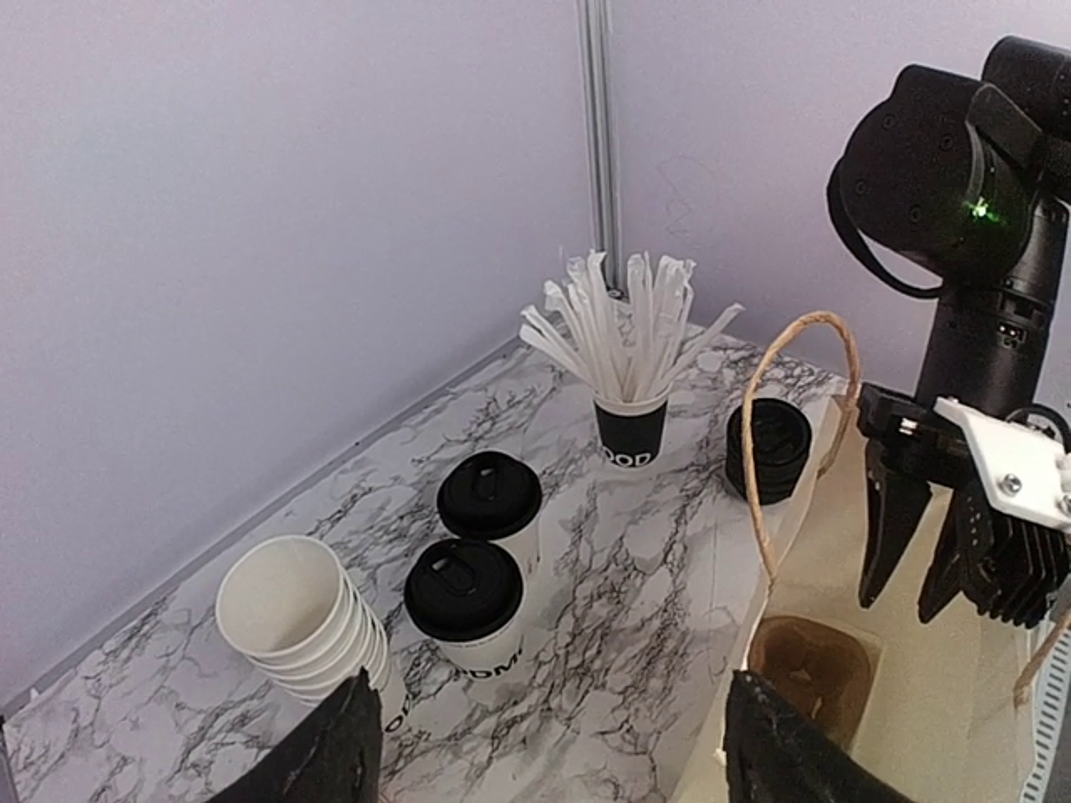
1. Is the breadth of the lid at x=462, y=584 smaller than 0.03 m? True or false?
false
